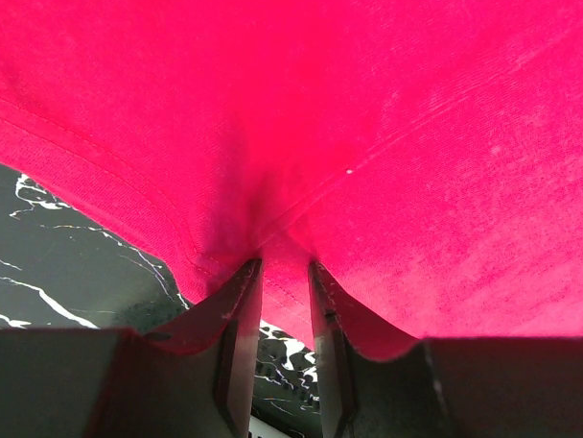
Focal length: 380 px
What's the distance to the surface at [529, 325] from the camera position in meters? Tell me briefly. The surface at [529, 325] sits 0.166 metres from the camera.
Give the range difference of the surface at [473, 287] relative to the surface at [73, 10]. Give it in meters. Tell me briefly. Measured from the camera, the surface at [473, 287] sits behind the surface at [73, 10] by 0.062 metres.
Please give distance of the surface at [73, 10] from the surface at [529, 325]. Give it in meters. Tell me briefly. The distance from the surface at [73, 10] to the surface at [529, 325] is 0.204 metres.
